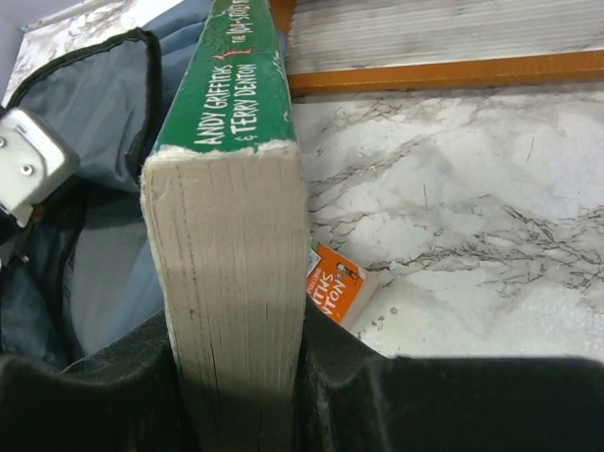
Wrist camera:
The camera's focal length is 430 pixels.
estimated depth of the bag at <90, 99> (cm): 39.6
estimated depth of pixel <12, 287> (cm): 38.8
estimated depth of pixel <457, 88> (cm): 38.1
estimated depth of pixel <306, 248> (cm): 7.2
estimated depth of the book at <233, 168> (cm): 6.4
